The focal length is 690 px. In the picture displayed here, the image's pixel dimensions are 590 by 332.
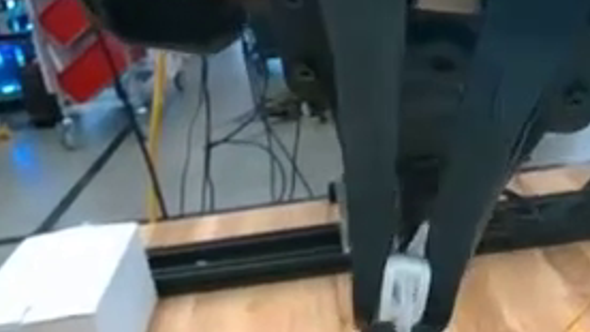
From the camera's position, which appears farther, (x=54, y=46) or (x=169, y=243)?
(x=54, y=46)

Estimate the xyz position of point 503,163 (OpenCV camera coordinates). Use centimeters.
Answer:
(3.8, 0.0, 12.5)

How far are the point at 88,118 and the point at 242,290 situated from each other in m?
3.547

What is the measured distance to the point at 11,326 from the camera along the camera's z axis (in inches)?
18.51

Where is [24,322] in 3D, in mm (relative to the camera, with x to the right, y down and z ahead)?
(-182, 106, 469)

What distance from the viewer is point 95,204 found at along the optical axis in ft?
9.962

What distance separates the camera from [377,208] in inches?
4.99

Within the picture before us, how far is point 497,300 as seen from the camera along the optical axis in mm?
543

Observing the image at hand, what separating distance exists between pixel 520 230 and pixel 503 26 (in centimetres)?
51.6

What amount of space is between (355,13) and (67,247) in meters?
0.495

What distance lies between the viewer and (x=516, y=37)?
133 mm

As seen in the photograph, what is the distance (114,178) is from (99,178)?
0.084 metres

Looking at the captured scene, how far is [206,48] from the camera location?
0.199 meters

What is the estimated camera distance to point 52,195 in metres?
3.207

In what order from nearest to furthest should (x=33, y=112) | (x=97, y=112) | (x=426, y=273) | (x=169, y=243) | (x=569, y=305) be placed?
(x=426, y=273), (x=569, y=305), (x=169, y=243), (x=97, y=112), (x=33, y=112)

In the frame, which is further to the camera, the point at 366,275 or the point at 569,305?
the point at 569,305

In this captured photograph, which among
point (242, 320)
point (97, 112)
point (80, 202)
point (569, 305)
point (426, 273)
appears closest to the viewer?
point (426, 273)

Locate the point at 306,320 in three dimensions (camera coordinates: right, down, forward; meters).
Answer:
(0.010, 0.127, 0.561)

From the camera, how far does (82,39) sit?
3725mm

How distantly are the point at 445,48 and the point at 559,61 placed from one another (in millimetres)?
45

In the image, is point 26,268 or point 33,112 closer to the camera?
point 26,268

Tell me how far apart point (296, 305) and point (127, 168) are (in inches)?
116.67

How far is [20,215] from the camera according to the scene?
3.051 meters
